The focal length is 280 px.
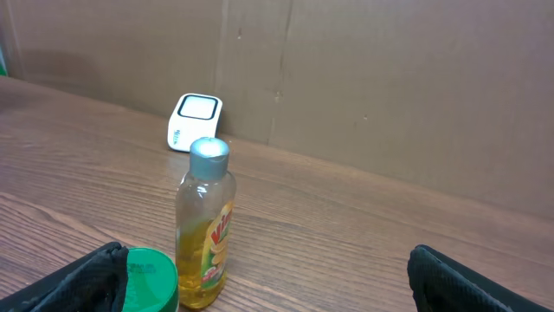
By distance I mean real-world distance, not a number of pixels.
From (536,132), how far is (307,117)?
0.42 m

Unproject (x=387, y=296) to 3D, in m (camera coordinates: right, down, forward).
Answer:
(0.129, 0.162, 0.318)

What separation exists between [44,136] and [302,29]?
20.94 inches

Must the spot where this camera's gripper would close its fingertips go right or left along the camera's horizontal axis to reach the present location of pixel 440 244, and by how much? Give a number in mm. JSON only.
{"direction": "right", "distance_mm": 251}

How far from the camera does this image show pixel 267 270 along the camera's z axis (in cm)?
32.5

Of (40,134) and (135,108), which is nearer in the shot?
(40,134)

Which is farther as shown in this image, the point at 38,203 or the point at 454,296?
the point at 38,203

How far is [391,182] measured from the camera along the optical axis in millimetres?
588

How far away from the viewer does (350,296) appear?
0.31 meters

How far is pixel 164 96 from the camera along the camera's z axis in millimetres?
697

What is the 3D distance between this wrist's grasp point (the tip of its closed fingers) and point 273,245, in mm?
281

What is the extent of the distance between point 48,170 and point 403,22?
2.109ft

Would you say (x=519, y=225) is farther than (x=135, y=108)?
No

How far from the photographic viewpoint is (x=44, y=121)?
22.64 inches

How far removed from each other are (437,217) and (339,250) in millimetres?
233

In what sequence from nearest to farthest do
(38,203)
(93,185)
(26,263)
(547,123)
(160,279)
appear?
(160,279) → (26,263) → (38,203) → (93,185) → (547,123)

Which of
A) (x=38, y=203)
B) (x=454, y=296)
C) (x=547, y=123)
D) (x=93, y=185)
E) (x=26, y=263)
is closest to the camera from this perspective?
(x=454, y=296)

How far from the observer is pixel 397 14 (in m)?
0.50

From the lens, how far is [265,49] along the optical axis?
0.59m

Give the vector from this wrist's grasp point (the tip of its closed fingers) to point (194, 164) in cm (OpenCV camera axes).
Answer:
(-6.2, -2.7, 12.5)

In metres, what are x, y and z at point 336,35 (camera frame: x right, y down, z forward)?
(0.119, -0.228, 0.540)

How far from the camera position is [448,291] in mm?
74

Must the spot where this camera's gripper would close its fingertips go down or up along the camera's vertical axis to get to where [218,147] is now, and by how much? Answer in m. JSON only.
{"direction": "up", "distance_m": 0.040}

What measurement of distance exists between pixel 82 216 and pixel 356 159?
50.4 centimetres

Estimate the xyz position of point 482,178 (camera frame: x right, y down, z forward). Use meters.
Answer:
(0.419, 0.047, 0.560)

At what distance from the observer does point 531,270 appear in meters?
0.40

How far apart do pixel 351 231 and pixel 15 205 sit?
0.45 metres
